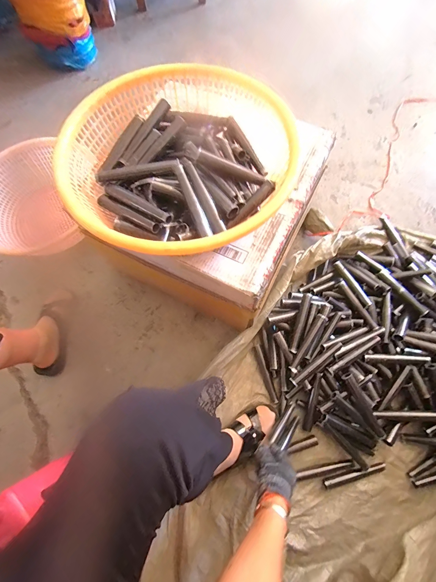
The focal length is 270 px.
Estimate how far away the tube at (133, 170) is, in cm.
48.5
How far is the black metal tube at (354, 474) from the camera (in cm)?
62.8
